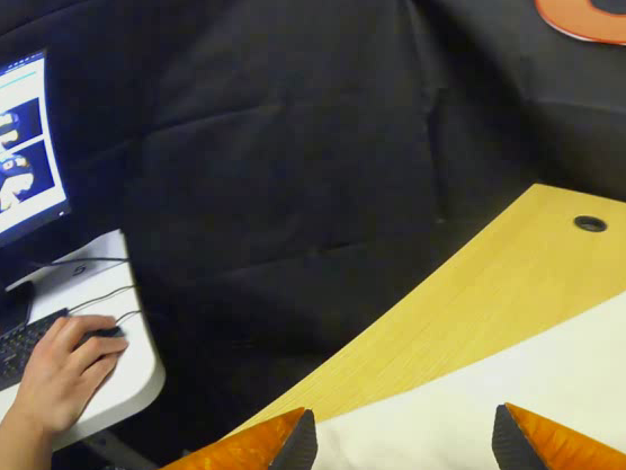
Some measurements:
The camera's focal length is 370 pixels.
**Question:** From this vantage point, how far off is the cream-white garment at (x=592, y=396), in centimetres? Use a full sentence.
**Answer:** The camera's distance to the cream-white garment at (x=592, y=396) comes out to 17.4 cm.

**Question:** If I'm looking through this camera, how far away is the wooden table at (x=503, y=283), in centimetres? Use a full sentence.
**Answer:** The z-distance from the camera to the wooden table at (x=503, y=283) is 33.8 cm.

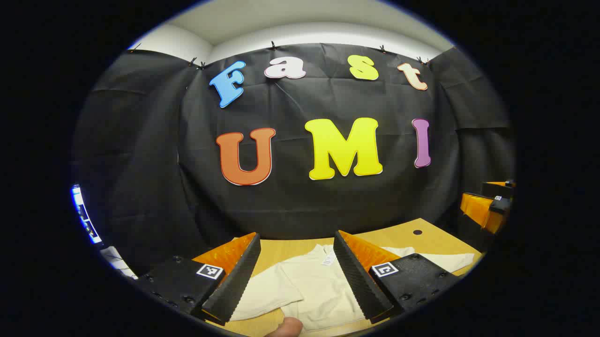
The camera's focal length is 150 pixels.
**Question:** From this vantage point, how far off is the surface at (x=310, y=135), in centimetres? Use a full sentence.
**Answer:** The camera's distance to the surface at (x=310, y=135) comes out to 64.9 cm.

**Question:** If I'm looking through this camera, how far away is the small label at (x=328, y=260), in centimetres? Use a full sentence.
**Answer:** The z-distance from the camera to the small label at (x=328, y=260) is 47.9 cm.

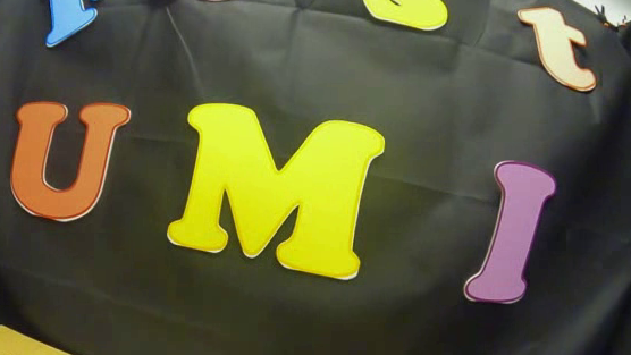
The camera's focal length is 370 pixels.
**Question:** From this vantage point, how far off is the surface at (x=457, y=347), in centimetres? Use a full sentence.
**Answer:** The camera's distance to the surface at (x=457, y=347) comes out to 64.5 cm.

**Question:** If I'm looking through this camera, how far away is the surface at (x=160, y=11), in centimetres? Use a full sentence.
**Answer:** The z-distance from the camera to the surface at (x=160, y=11) is 72.9 cm.

